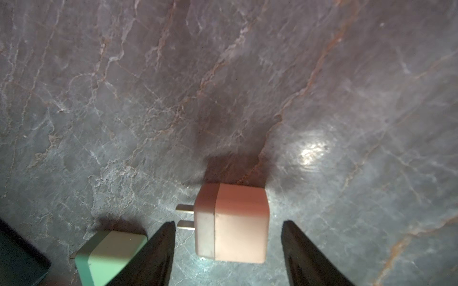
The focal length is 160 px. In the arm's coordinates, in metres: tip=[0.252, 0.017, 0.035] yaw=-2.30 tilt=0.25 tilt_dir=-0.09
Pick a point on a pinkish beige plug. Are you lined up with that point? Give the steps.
Pinkish beige plug: at (240, 218)
Where the gripper would land: (227, 230)
Offset right in the image ≈ 0.008 m
Offset up in the image ≈ 0.008 m
Image right, in the arm's axes = (cos(yaw), sin(yaw)) = (cos(-2.30), sin(-2.30)) = (-0.666, -0.746)
Image up, in the arm's axes = (-sin(yaw), cos(yaw)) = (0.746, -0.666)
Move = offset right × image right + offset up × image up = 0.008 × (-0.666, -0.746) + 0.008 × (0.746, -0.666) = (0.001, -0.011) m
New position = tip + move = (0.252, 0.017) + (0.001, -0.011) = (0.253, 0.006) m
Length of the move = √(0.001² + (-0.011)²) = 0.011 m
Lined up (within 0.02 m)? 0.011 < 0.02, so yes
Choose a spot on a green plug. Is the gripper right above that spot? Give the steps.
Green plug: at (109, 254)
Where the gripper would land: (227, 230)
Offset right in the image ≈ -0.091 m
Offset up in the image ≈ -0.037 m
Image right, in the arm's axes = (cos(yaw), sin(yaw)) = (cos(-2.30), sin(-2.30)) = (-0.666, -0.746)
Image up, in the arm's axes = (-sin(yaw), cos(yaw)) = (0.746, -0.666)
Move = offset right × image right + offset up × image up = -0.091 × (-0.666, -0.746) + (-0.037) × (0.746, -0.666) = (0.033, 0.093) m
New position = tip + move = (0.252, 0.017) + (0.033, 0.093) = (0.285, 0.110) m
Length of the move = √(0.033² + 0.093²) = 0.099 m
Lined up (within 0.02 m)? 0.099 ≥ 0.02, so no
